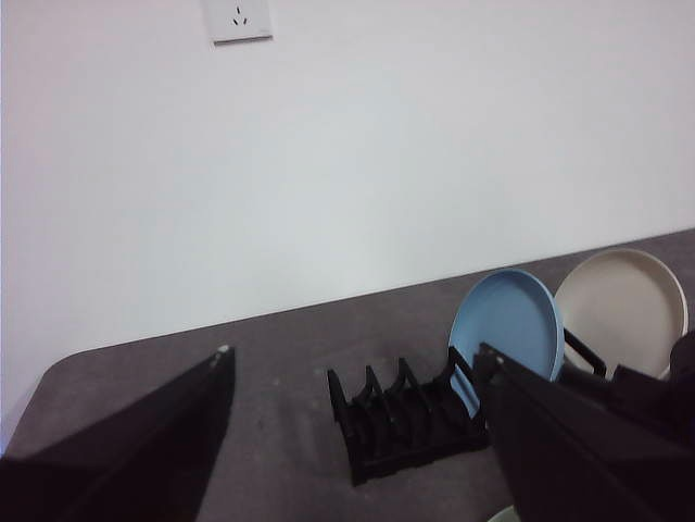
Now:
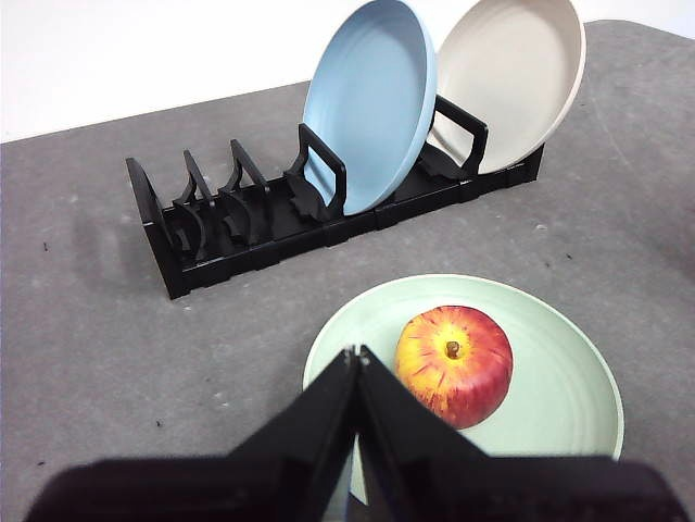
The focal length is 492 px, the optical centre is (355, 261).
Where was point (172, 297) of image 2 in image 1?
[354, 485]
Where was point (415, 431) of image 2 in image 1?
on the gripper
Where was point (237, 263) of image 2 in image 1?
[402, 461]
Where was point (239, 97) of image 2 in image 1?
[391, 291]
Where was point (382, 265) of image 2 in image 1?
hidden
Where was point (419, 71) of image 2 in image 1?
[550, 327]
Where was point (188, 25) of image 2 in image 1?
[361, 243]
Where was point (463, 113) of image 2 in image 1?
[586, 348]
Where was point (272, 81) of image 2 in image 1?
[417, 278]
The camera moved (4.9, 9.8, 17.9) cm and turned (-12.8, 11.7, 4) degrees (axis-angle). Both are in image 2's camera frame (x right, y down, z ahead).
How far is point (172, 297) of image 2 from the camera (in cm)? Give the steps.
Match in image 1: (354, 485)
Lens distortion: small
Without the rotation = (354, 485) rotated by (12.8, -11.7, -4) degrees = (267, 368)
Disparity in x = 267 - 172 = 95 px
Pixels from centre = 267 - 355 = -88 px
Depth = (focal length * move right - pixels from centre * move ahead) / disparity = (492 * 4.9 - (-88) * 17.9) / 95 = (2410.8 - (-1575.2)) / 95 = 3986 / 95 = 42.0 cm
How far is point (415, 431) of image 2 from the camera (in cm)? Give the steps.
Match in image 1: it moves with the camera, so can't triangulate
Estimated depth ≈ 8.6 cm
